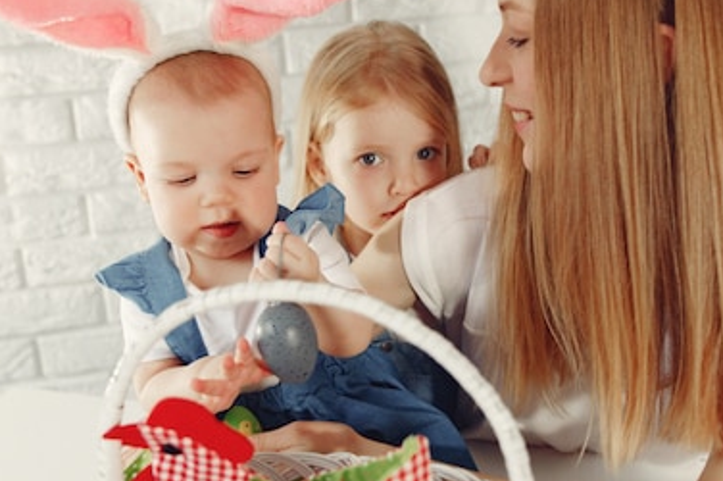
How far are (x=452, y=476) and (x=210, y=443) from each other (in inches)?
8.7

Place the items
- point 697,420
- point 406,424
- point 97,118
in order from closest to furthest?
1. point 697,420
2. point 406,424
3. point 97,118

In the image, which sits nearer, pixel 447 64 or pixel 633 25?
pixel 633 25

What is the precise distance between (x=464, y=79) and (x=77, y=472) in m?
1.32

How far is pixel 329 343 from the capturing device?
3.78 feet

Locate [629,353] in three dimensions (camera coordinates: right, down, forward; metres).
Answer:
(0.27, 0.11, 1.01)

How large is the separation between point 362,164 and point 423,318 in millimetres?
367

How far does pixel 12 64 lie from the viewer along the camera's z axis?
2.03 m

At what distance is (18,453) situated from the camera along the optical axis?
4.08 feet

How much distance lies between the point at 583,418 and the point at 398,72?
70cm

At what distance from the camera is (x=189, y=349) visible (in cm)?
124

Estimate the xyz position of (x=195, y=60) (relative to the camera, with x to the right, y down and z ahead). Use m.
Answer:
(-0.20, -0.22, 1.22)

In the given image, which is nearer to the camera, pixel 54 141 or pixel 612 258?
pixel 612 258

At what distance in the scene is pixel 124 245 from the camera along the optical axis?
2149mm

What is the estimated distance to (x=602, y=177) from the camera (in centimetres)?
103

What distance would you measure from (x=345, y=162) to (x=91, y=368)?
35.0 inches

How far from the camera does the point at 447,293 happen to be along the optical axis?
1328 millimetres

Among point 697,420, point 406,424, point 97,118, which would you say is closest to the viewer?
point 697,420

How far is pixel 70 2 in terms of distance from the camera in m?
1.09

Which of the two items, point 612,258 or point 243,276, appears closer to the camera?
point 612,258

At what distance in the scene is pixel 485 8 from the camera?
2.18 meters

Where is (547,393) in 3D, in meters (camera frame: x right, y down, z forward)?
(0.22, 0.18, 1.18)

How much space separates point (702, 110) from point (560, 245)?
0.20 meters
